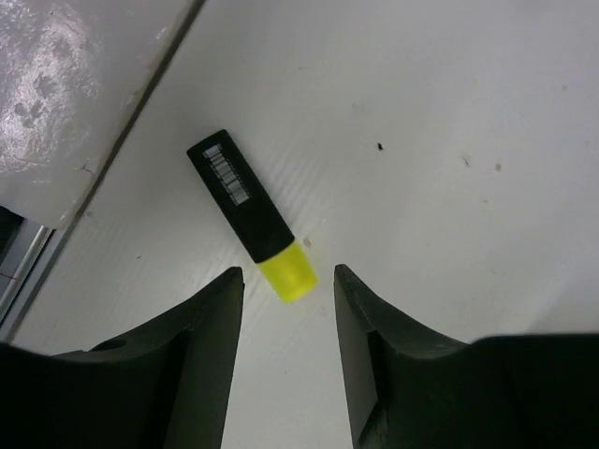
Do I correct left or right to get aligned with the black highlighter near column 239, row 201?
[A] left
[B] right
Answer:
A
How far is the black highlighter near column 239, row 201 in front of your fingers, counting only the direction they point?
[A] 3.2 in
[B] 2.2 in
[C] 1.5 in
Answer:
B
